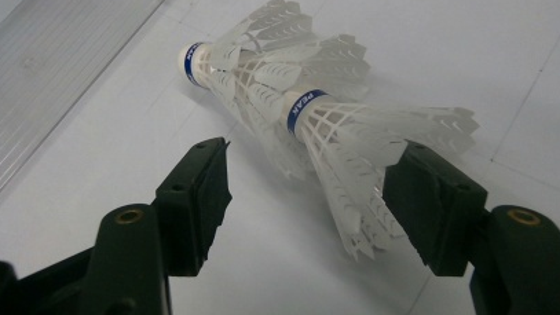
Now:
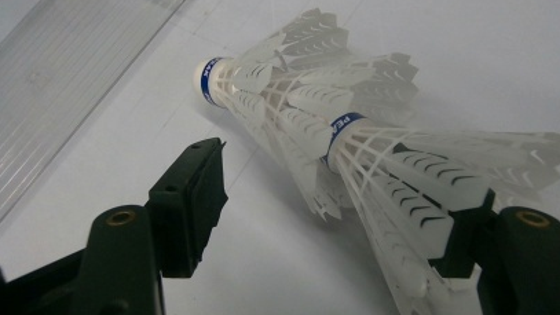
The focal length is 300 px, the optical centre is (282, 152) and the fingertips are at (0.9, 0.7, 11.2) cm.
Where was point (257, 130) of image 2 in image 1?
[231, 104]
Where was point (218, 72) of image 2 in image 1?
[199, 55]
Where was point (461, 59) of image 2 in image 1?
[412, 44]
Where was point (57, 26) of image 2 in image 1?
[50, 14]
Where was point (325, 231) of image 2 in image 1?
[292, 192]
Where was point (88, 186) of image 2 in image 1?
[81, 161]
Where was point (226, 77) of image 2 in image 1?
[206, 59]
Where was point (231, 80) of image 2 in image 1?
[210, 62]
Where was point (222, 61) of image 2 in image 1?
[202, 45]
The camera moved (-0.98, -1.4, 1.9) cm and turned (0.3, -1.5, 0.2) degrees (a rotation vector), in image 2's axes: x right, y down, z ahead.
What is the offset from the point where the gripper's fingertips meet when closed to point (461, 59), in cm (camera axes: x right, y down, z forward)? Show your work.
In image 1: (412, 44)
Lens distortion: small
Corrected for the turn = (412, 44) rotated by (-0.3, 1.5, -0.2) degrees = (421, 44)
Disparity in x = 421 - 461 = -40 px
Pixels from centre = 421 - 282 = 139 px
Depth = (focal length · move right - pixels from centre · move ahead) / disparity = (300 · (-0.98) - 139 · 1.9) / (-40) = (-294 - 264.1) / (-40) = -558.1 / (-40) = 14.0 cm
Right of the camera = (x - centre x) · depth / focal length = (461 - 282) · 14.0 / 300 = 8.4 cm
Down from the camera = (y - centre y) · depth / focal length = (59 - 152) · 14.0 / 300 = -4.3 cm
From the fingertips = (right, down, depth) - fingertips = (8.4, -4.3, 14.0) - (0.9, 0.7, 11.2) = (7.5, -5.0, 2.8) cm
If I closed now, would that point be between the fingertips? no
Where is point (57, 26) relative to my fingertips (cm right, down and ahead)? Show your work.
In image 1: (50, 14)
Lens distortion: small
Corrected for the turn = (50, 14) rotated by (-0.3, 1.5, -0.2) degrees = (62, 19)
Disparity in y = 19 - 26 = -7 px, too small to triangulate
Estimated depth ≈ 24.8 cm
Right of the camera ≈ -18.9 cm
Down from the camera ≈ -10.5 cm
From the fingertips = (right, down, depth) - fingertips = (-18.9, -10.5, 24.8) - (0.9, 0.7, 11.2) = (-19.8, -11.2, 13.6) cm
If I closed now, would that point be between the fingertips? no
